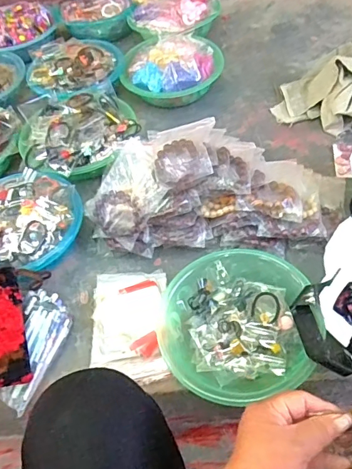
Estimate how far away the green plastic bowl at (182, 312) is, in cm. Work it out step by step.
Endpoints: (236, 248), (236, 407)
Real span ≈ 23.6 cm
Span in the image = 407 - 248 = 159 px
Focal length ≈ 450 px
Depth = focal length × real span / span in the image = 450 × 23.6 / 159 = 66.8 cm
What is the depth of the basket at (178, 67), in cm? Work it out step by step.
Endpoints: (122, 71), (223, 71)
Real span ≈ 23.4 cm
Span in the image = 223 - 122 = 101 px
Depth = focal length × real span / span in the image = 450 × 23.4 / 101 = 104.3 cm
